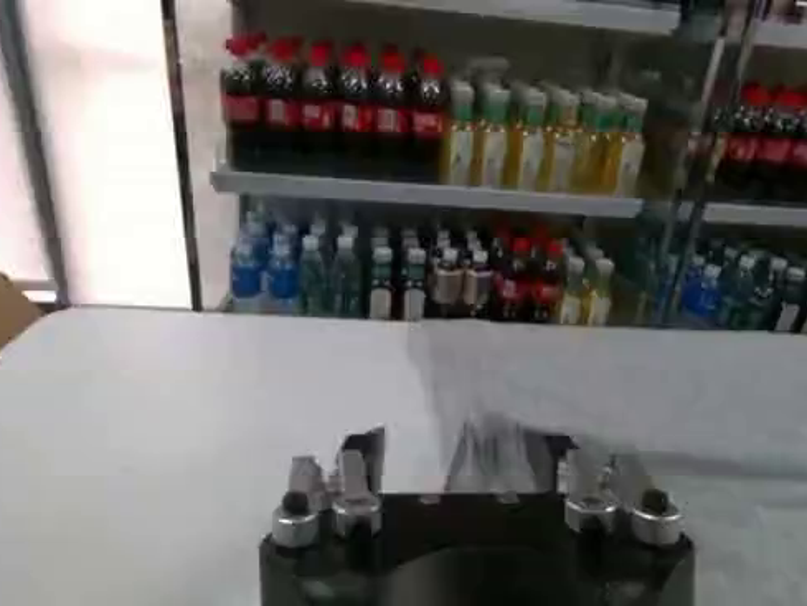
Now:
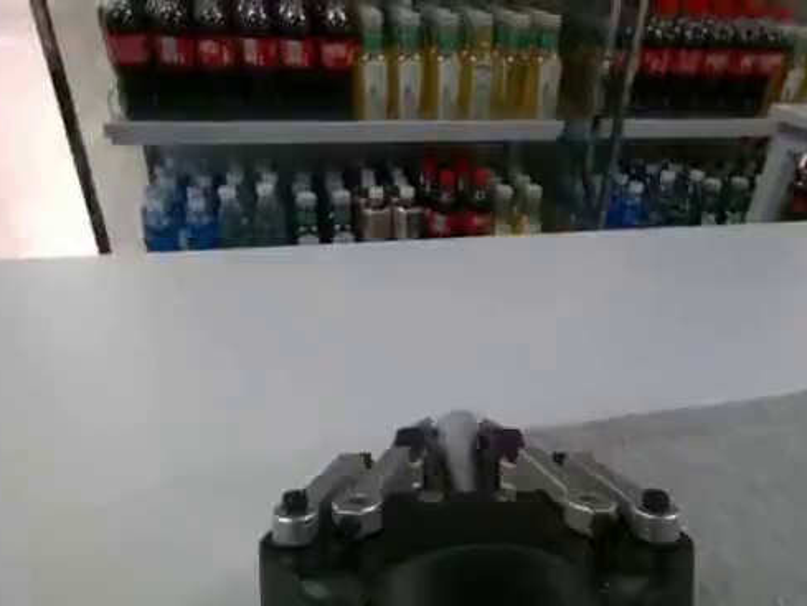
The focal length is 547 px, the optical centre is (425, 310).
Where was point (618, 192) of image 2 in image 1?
[693, 273]
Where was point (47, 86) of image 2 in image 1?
[168, 129]
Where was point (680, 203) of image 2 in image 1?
[759, 290]
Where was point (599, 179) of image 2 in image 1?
[675, 259]
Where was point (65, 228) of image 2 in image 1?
[158, 256]
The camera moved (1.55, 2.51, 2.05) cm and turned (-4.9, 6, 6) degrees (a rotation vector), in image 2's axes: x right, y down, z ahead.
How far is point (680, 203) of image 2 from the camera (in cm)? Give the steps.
Same point in image 1: (759, 290)
Lens distortion: small
Without the rotation = (759, 290) rotated by (4.9, -6, -6) degrees = (681, 215)
Parallax in y = 215 − 203 = 12 px
Pixels from centre = 215 − 310 = -95 px
Depth = (focal length × move down − pixels from centre × move ahead) ÷ parallax = (547 × 2.51 − (-95) × 2.05) ÷ 12 = (1372.97 − (-194.75)) ÷ 12 = 1567.72 ÷ 12 = 130.6 cm
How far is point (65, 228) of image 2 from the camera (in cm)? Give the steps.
Same point in image 1: (158, 256)
Lens distortion: small
Without the rotation = (158, 256) rotated by (4.9, -6, -6) degrees = (73, 237)
Parallax in y = 237 − 228 = 9 px, too small to triangulate
Estimated depth ≈ 168.0 cm
